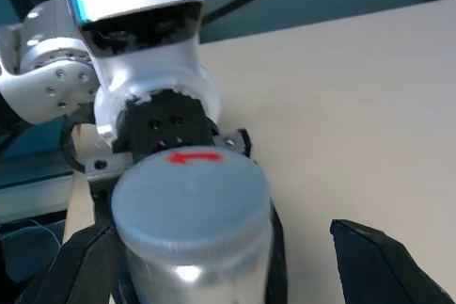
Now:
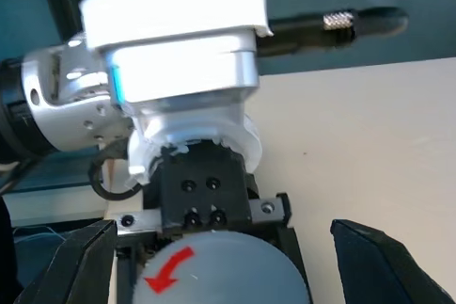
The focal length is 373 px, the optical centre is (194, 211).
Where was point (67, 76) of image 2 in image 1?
[26, 44]
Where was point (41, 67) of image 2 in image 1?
[2, 41]
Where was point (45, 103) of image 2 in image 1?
[7, 73]
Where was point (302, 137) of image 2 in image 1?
[268, 102]
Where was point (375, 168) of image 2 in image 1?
[338, 124]
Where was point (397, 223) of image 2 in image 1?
[359, 172]
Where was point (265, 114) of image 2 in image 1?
[232, 83]
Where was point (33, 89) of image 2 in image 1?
out of view
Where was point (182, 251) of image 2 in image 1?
moved
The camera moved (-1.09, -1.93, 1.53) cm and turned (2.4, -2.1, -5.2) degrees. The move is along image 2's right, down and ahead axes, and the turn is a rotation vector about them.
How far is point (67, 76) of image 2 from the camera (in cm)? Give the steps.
Same point in image 1: (26, 44)
Lens distortion: small
Corrected for the turn = (26, 44) rotated by (-2.4, 2.1, 5.2) degrees = (60, 51)
Parallax in y = 51 - 76 = -25 px
Pixels from centre = 51 - 211 = -160 px
Depth = (focal length · move down - pixels from centre · move ahead) / parallax = (373 · (-1.93) - (-160) · 1.53) / (-25) = (-719.89 - (-244.8)) / (-25) = -475.09 / (-25) = 19.0 cm
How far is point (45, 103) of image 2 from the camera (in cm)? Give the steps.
Same point in image 1: (7, 73)
Lens distortion: small
Corrected for the turn = (7, 73) rotated by (-2.4, 2.1, 5.2) degrees = (39, 77)
Parallax in y = 77 - 103 = -26 px
Pixels from centre = 77 - 211 = -134 px
Depth = (focal length · move down - pixels from centre · move ahead) / parallax = (373 · (-1.93) - (-134) · 1.53) / (-26) = (-719.89 - (-205.02)) / (-26) = -514.87 / (-26) = 19.8 cm
